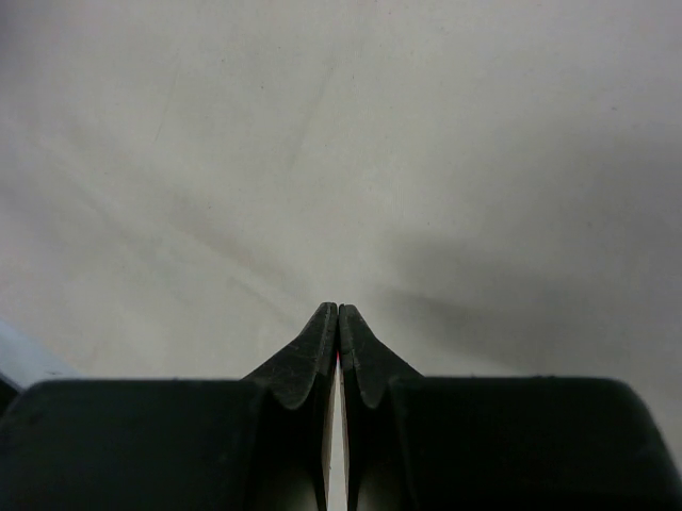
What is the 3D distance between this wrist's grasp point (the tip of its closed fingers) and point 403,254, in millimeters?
50

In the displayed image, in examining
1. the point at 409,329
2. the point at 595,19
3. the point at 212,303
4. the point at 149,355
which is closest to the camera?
the point at 595,19

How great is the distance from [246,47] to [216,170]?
2.39 inches

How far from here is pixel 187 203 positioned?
0.227 m

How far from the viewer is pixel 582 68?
0.142 metres

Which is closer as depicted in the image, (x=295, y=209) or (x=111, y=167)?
(x=295, y=209)

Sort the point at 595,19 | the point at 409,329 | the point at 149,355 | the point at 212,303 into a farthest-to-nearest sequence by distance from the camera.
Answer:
1. the point at 149,355
2. the point at 212,303
3. the point at 409,329
4. the point at 595,19

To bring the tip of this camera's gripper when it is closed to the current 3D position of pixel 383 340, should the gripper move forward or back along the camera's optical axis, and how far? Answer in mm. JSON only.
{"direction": "forward", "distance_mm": 48}

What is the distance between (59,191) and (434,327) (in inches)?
9.74

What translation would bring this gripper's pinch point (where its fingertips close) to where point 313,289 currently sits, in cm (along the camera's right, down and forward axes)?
(-0.9, -0.2, 5.8)

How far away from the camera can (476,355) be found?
180 mm

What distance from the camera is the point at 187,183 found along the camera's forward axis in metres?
0.224

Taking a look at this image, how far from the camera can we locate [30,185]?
27.7 centimetres

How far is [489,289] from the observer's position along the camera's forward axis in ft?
0.563

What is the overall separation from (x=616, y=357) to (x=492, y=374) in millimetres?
47

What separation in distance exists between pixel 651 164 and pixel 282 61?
0.149 metres

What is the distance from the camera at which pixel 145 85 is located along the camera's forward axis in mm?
220

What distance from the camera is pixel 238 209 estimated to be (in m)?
0.214

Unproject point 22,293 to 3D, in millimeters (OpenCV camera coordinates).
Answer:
(-236, 29, 310)

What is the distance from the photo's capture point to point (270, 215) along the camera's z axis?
0.207m

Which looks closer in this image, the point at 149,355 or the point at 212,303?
the point at 212,303

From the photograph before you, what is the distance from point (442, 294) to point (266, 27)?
14.1 centimetres

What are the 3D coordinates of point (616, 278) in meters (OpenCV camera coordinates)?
(0.101, 0.009, 0.152)

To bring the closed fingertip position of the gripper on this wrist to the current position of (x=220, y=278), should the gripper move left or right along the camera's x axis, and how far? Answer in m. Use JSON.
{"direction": "left", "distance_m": 0.062}

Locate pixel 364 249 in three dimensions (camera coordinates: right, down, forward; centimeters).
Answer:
(1.2, -0.2, 19.1)

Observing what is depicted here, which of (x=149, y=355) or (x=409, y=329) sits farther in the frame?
(x=149, y=355)

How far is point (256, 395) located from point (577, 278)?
15.7 centimetres
